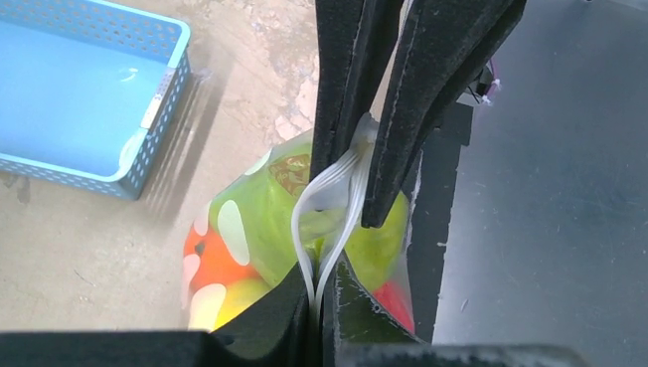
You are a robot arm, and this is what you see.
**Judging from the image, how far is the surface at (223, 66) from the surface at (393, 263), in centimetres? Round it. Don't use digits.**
forty-eight centimetres

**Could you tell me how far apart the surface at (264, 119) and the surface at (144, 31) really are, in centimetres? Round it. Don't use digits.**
eighteen centimetres

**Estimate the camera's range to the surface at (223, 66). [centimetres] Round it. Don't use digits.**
fifty-nine centimetres

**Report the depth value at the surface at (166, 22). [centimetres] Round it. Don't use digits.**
fifty centimetres

